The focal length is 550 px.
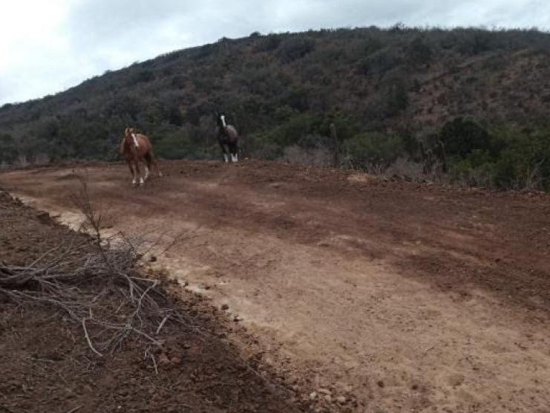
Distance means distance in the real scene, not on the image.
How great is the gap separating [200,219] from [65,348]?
4698mm

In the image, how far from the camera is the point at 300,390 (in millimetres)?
4016

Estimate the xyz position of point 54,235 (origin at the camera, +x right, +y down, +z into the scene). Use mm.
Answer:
(-2729, 362, 6773)

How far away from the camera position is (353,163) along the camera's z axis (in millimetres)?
16330

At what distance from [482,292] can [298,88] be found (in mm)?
29143

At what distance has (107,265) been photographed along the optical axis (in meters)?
5.00

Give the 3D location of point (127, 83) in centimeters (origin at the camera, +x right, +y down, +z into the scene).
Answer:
(-1265, -1053, 4670)

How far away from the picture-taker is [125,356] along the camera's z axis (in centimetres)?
383

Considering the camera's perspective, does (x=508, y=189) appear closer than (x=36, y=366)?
No

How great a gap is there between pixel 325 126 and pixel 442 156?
339 inches

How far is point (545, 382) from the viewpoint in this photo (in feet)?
12.7

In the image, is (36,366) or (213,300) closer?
(36,366)

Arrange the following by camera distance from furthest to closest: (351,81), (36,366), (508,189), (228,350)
(351,81) → (508,189) → (228,350) → (36,366)

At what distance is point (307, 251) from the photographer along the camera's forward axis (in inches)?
262

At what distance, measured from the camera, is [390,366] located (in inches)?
165

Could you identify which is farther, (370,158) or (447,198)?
(370,158)

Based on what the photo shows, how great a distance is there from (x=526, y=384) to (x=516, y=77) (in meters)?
29.7

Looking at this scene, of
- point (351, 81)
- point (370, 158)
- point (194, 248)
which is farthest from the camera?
point (351, 81)

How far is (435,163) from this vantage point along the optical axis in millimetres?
13802

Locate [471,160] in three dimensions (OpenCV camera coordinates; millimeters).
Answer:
(5844, -1381, 16237)

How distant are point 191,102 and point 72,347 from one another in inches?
1283

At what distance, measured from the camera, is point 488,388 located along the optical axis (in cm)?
387

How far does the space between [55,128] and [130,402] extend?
2943 cm
